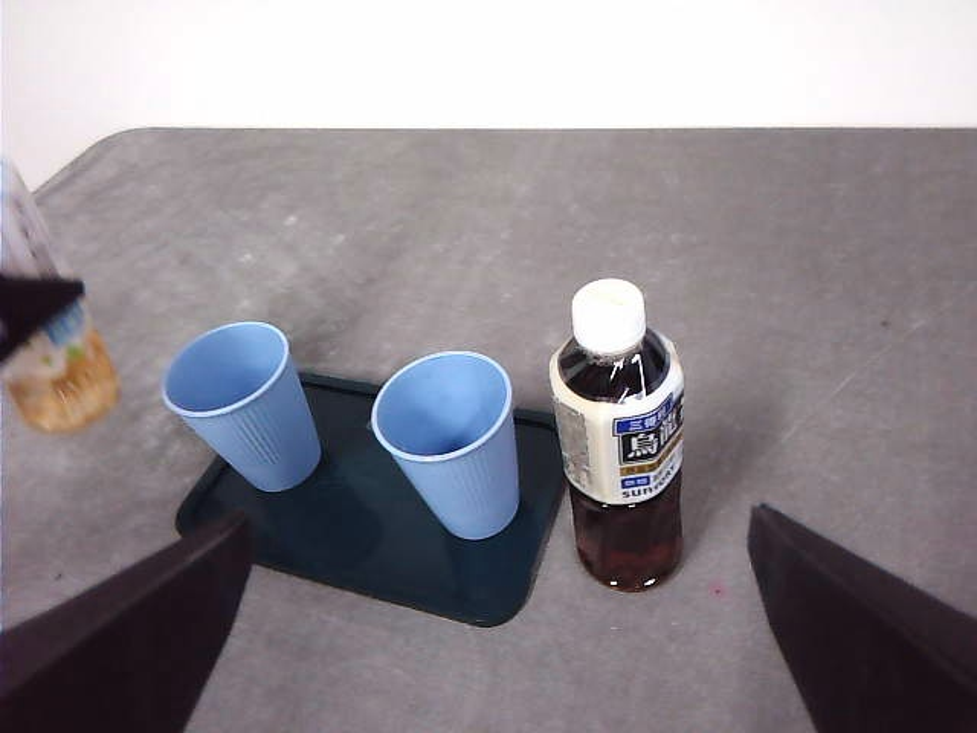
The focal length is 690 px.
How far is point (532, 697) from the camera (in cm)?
38.4
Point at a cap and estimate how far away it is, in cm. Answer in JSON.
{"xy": [608, 306], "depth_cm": 28.9}
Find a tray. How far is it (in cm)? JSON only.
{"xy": [354, 527], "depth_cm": 47.4}
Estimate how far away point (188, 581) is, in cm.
10.0
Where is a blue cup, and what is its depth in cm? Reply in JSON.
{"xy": [232, 385], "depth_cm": 49.1}
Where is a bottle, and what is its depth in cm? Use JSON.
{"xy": [615, 374], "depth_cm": 29.8}
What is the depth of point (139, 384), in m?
0.617
